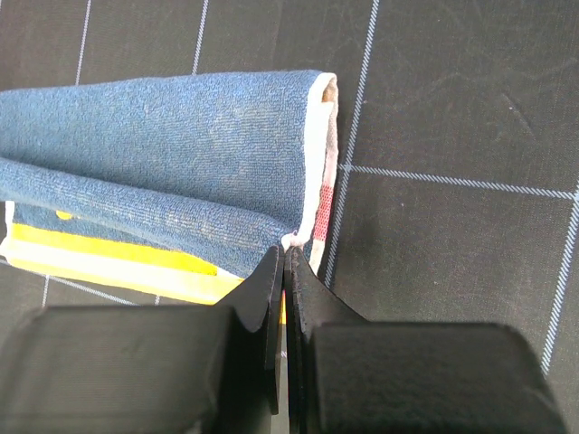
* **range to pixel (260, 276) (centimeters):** 11.1
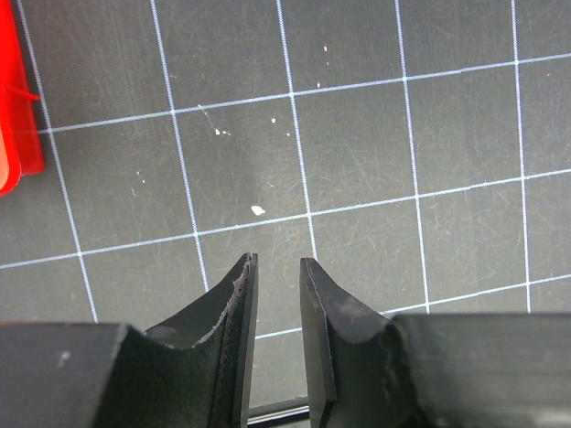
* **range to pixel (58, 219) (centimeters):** 31.2
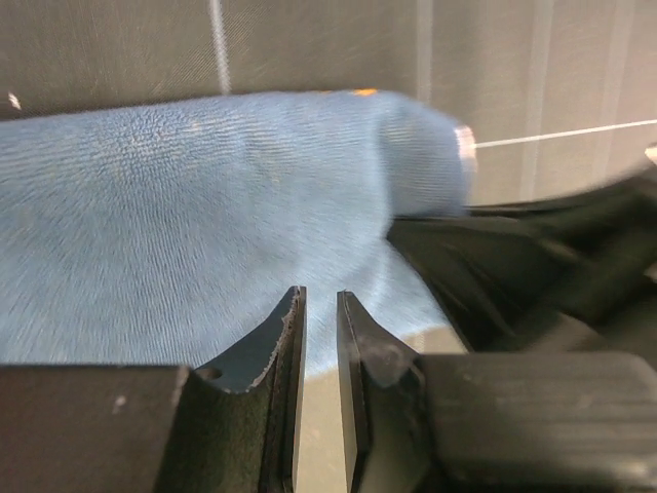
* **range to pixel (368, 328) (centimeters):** 10.1
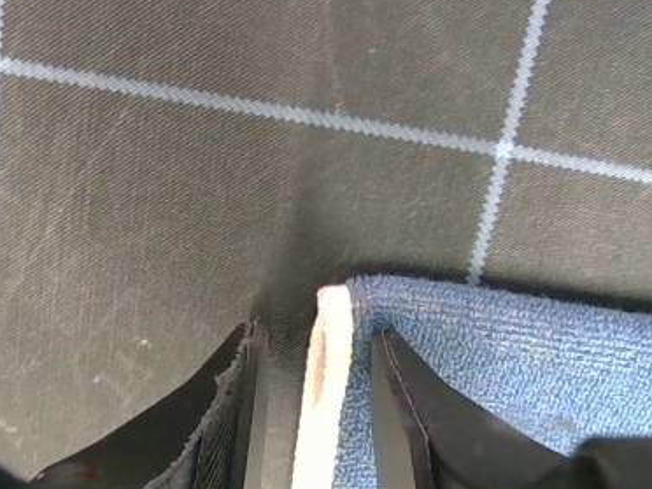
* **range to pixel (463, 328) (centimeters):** 14.7
